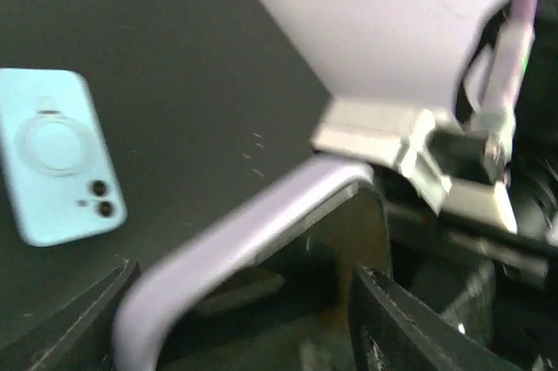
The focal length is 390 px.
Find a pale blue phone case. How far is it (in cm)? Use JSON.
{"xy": [62, 184], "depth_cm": 30.1}
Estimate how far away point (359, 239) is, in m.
0.103
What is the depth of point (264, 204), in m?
0.087
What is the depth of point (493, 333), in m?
0.163
